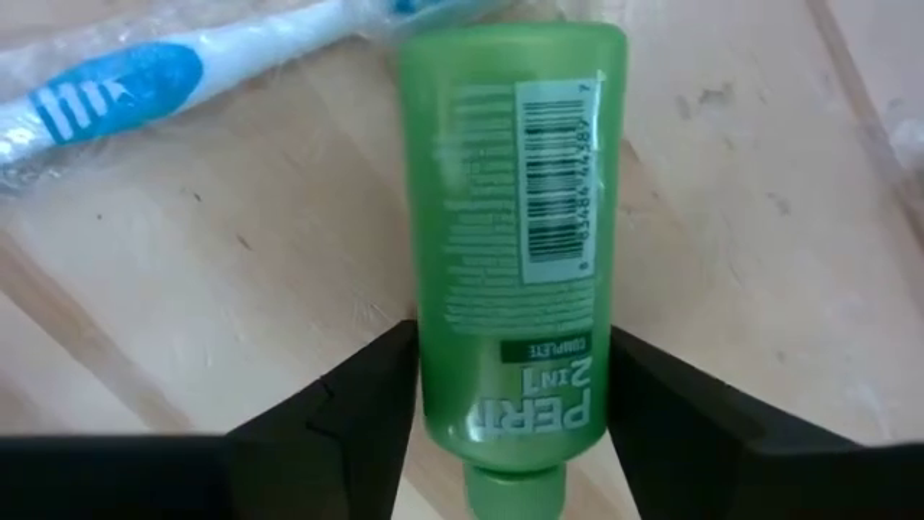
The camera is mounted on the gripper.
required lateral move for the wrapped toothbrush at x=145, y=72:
Left
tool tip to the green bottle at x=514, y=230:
40 mm
